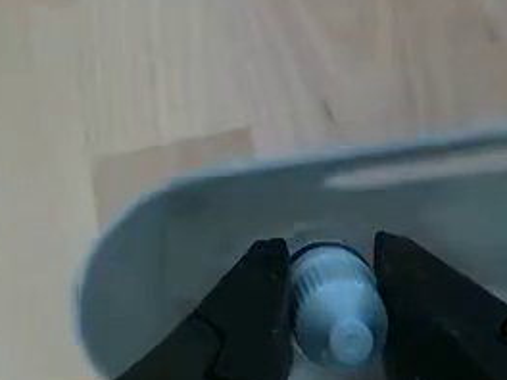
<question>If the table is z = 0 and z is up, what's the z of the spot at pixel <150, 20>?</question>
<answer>Approximately 0.000 m</answer>
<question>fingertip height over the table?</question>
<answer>Approximately 0.056 m</answer>
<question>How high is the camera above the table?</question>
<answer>Approximately 0.168 m</answer>
